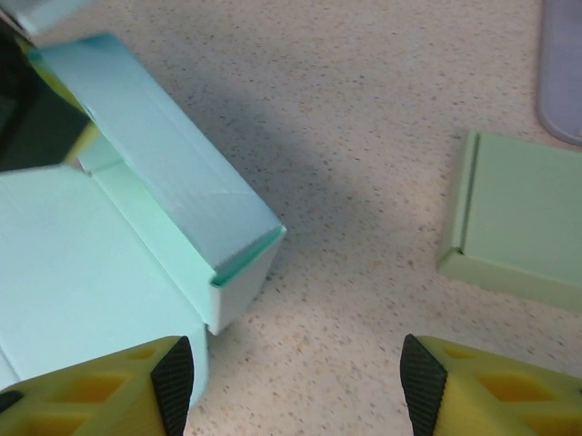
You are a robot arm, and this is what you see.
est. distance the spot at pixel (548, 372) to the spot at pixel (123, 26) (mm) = 482
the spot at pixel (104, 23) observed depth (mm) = 404
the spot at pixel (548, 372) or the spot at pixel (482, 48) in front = spot at pixel (548, 372)
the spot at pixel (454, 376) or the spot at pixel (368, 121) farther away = spot at pixel (368, 121)
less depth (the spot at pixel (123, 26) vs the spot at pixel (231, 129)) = spot at pixel (231, 129)
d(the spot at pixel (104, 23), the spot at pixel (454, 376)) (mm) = 491
